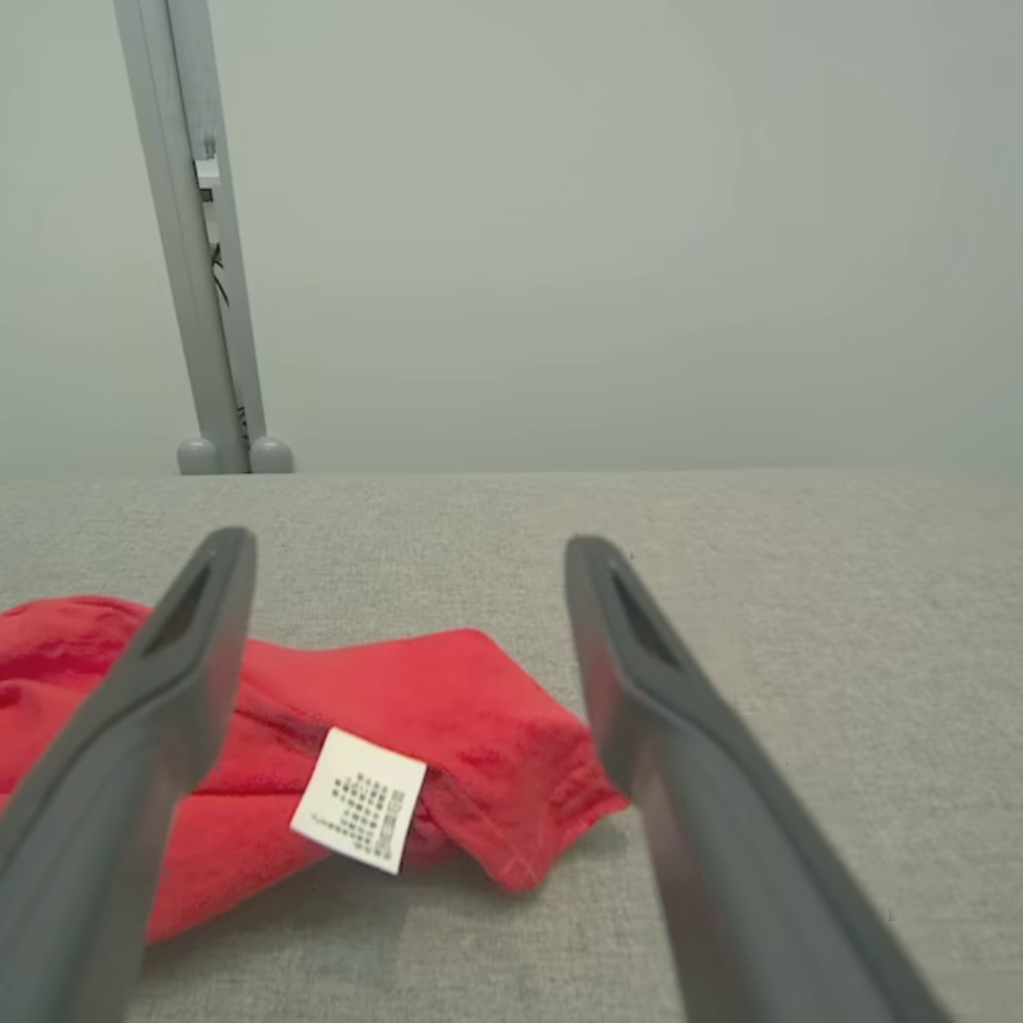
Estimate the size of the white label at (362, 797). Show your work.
Physical size ≈ 2.6 cm
Edge pixels: (342, 852), (382, 748)
Apparent size = √((382 − 342)² + (852 − 748)²) = 111 px
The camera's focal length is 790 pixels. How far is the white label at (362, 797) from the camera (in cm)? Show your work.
Depth = focal length × physical size ÷ apparent size = 790 × 2.6 ÷ 111 = 18.5 cm
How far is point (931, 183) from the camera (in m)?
0.58
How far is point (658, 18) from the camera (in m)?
0.54
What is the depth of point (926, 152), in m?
0.57
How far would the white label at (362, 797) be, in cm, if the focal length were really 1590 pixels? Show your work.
Depth = focal length × physical size ÷ apparent size = 1590 × 2.6 ÷ 111 = 37.2 cm
